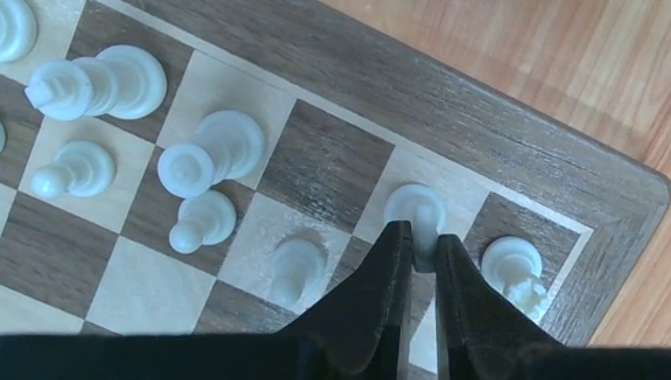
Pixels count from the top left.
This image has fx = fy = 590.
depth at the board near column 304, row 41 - 16.3 cm.
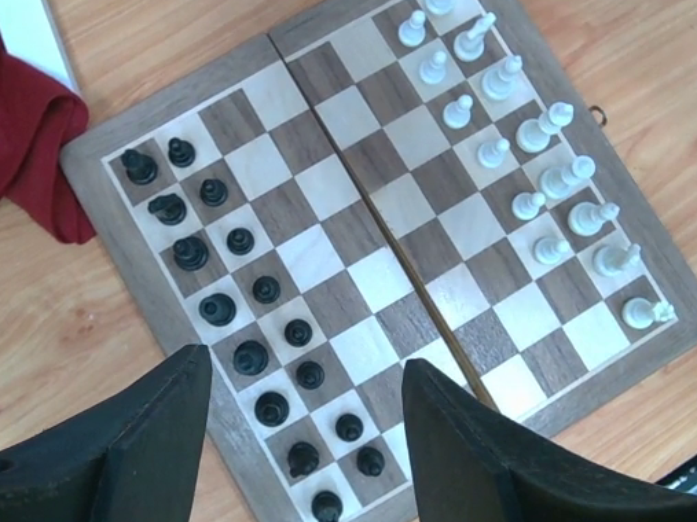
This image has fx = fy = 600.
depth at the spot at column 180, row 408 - 11.3 cm.
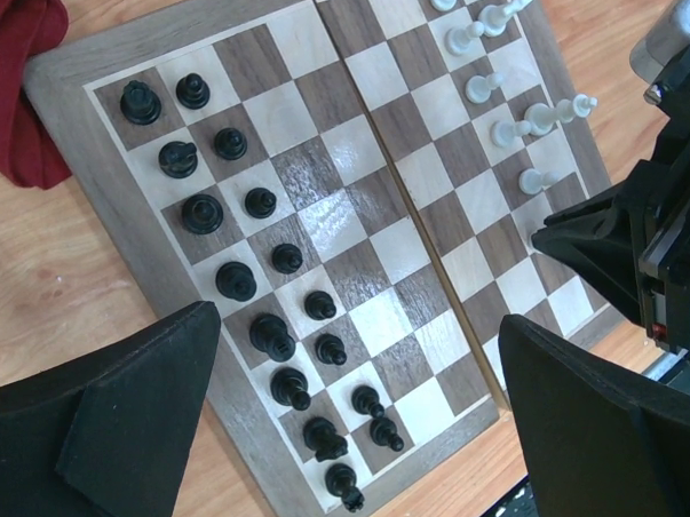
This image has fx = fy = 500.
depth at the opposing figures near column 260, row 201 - 24.2 cm.
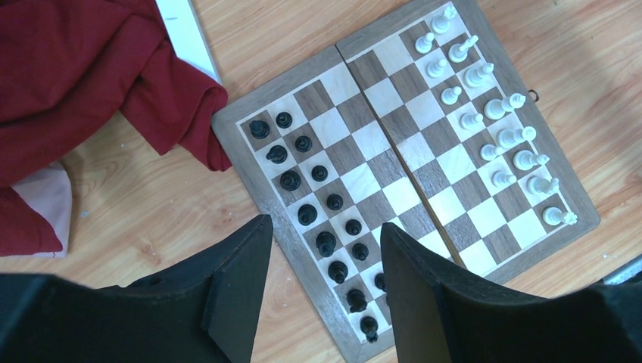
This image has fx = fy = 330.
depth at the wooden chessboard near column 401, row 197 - 32.0 cm.
